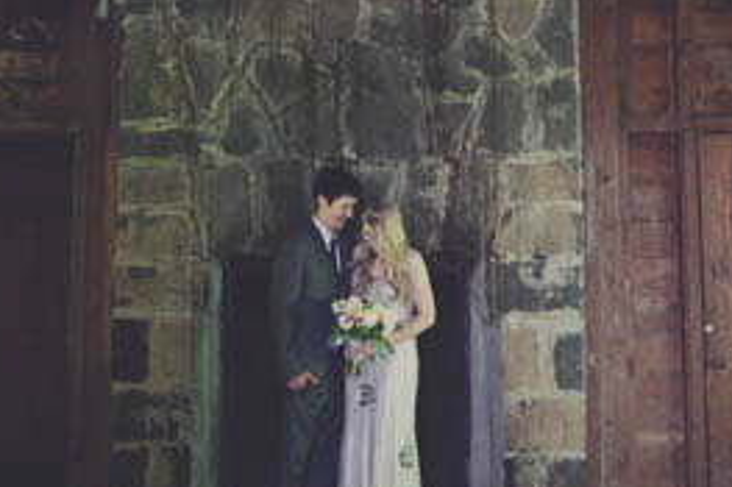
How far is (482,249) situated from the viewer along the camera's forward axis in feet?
26.5

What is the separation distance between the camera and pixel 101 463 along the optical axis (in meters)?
8.12

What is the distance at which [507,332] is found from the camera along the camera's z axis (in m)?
8.00

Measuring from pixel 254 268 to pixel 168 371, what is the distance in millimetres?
797

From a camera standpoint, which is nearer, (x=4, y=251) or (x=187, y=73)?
(x=187, y=73)

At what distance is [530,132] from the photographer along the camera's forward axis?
321 inches

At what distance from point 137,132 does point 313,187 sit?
1.05m

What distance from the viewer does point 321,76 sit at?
8.21 meters

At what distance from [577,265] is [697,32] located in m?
1.63

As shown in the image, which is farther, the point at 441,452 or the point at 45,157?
the point at 45,157

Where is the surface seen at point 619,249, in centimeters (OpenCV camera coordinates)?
(146, 3, 833)

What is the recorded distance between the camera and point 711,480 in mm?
8213

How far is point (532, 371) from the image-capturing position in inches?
314

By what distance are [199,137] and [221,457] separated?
181 cm

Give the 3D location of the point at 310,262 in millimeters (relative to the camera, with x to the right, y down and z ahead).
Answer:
(-293, 100, 7591)

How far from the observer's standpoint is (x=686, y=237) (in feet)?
27.3

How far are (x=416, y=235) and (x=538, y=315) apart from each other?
814mm

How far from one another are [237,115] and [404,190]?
3.44ft

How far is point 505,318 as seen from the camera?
8001 mm

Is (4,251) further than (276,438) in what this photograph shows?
Yes

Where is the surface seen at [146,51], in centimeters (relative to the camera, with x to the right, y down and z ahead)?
(-126, -110, 819)
